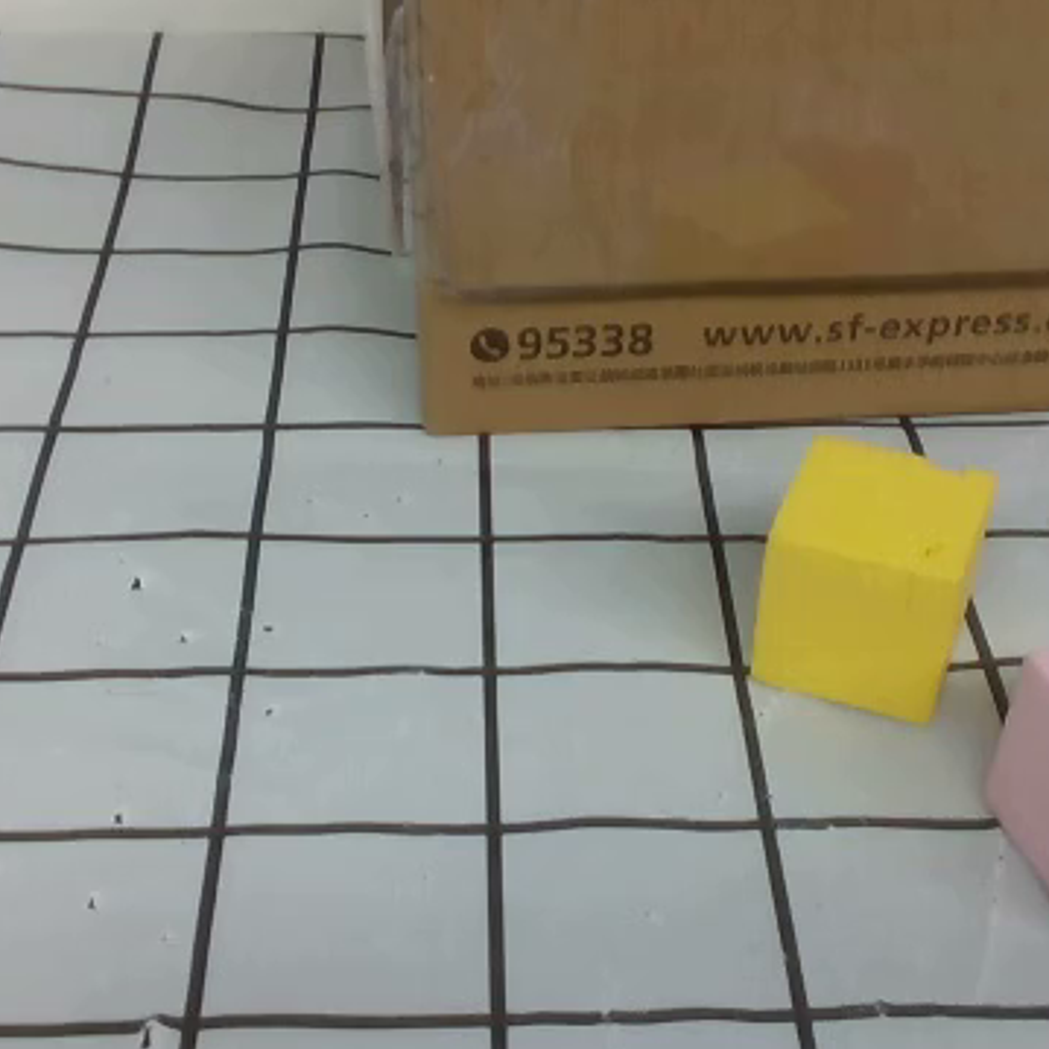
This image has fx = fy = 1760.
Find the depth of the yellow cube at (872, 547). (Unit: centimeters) 32.0 centimeters.
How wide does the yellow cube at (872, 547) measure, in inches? 1.4 inches.
